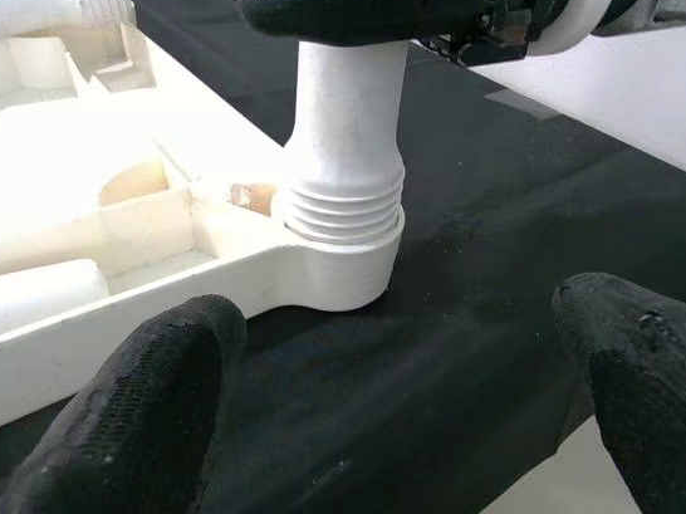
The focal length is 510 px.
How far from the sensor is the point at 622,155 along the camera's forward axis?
0.379 m

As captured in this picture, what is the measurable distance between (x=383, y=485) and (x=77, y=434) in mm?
153

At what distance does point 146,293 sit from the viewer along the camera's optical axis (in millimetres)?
174

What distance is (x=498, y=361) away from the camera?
228mm

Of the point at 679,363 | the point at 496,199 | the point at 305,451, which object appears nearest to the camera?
the point at 679,363

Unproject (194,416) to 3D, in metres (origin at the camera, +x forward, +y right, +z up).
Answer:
(0.077, -0.022, -0.024)

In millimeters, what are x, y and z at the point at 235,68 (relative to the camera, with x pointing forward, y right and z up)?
(424, -88, 155)

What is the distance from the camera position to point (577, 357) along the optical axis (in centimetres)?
9.0

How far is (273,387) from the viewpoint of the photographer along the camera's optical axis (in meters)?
0.203

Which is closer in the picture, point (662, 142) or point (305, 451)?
point (305, 451)

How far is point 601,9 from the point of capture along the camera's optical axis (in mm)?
161

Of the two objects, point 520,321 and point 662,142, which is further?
point 662,142

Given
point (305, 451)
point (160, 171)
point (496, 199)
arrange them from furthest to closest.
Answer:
point (496, 199) → point (160, 171) → point (305, 451)

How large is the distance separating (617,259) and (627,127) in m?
0.161

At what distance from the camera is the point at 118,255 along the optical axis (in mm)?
222

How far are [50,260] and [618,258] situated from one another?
28.8 centimetres

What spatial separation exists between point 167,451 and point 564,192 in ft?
1.061

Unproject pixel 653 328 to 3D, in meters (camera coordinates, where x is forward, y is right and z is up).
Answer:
(0.071, 0.045, -0.010)

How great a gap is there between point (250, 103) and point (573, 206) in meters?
0.237

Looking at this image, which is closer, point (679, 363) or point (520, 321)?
point (679, 363)

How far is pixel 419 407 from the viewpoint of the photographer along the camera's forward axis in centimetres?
20.6

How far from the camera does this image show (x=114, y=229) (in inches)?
8.41

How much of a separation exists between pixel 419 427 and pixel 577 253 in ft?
0.497
